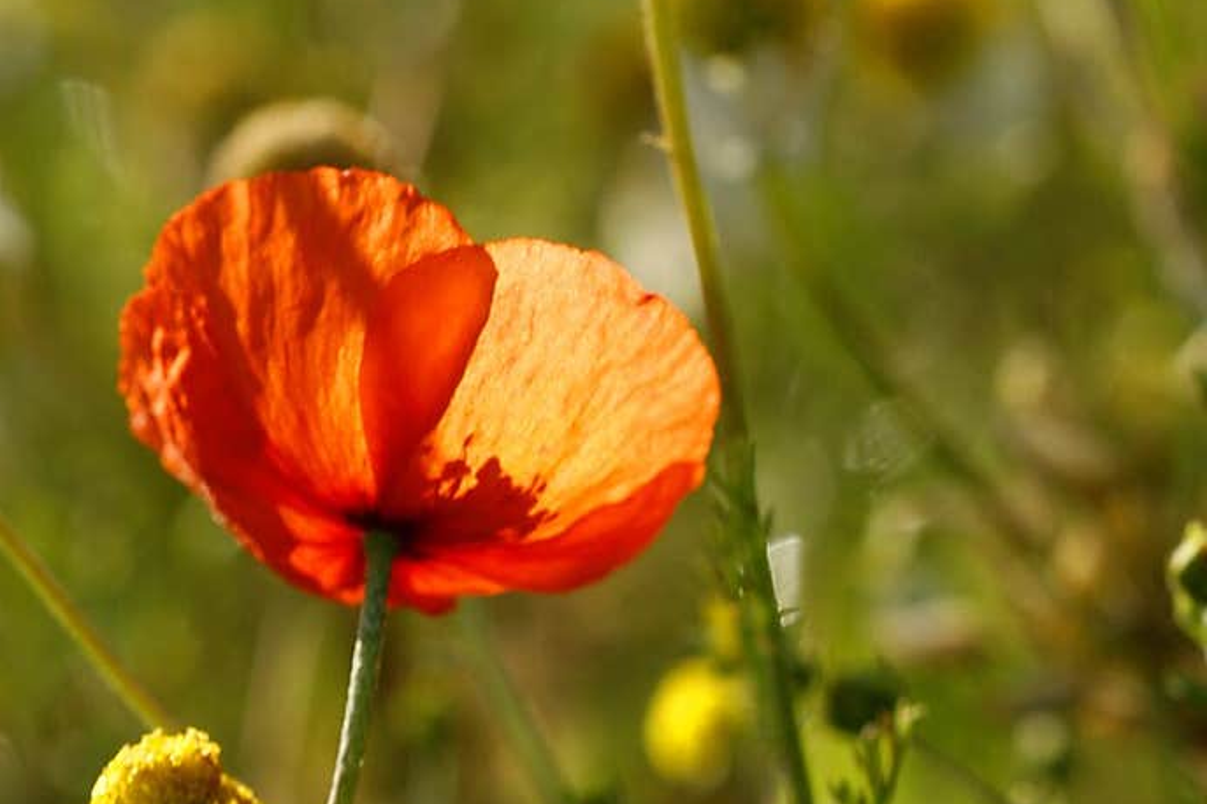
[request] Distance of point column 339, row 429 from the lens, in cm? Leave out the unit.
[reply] 30.2
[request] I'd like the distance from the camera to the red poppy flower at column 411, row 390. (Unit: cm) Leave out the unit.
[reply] 29.8
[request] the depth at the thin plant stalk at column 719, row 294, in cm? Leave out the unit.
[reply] 31.5
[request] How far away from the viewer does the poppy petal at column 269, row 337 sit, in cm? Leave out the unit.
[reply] 30.1
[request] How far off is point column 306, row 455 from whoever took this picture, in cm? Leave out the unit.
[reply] 30.1
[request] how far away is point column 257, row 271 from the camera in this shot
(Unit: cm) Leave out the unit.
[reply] 30.0
